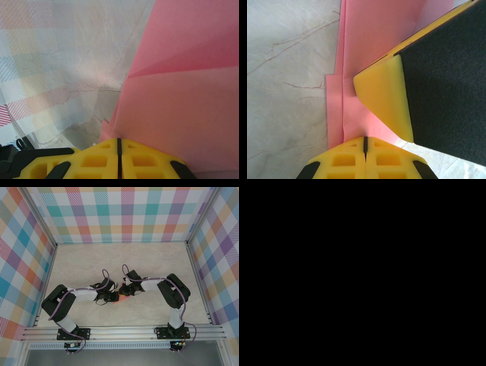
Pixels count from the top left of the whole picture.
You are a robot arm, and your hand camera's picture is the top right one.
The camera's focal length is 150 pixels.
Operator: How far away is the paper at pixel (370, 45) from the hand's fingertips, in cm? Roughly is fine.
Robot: 6 cm.
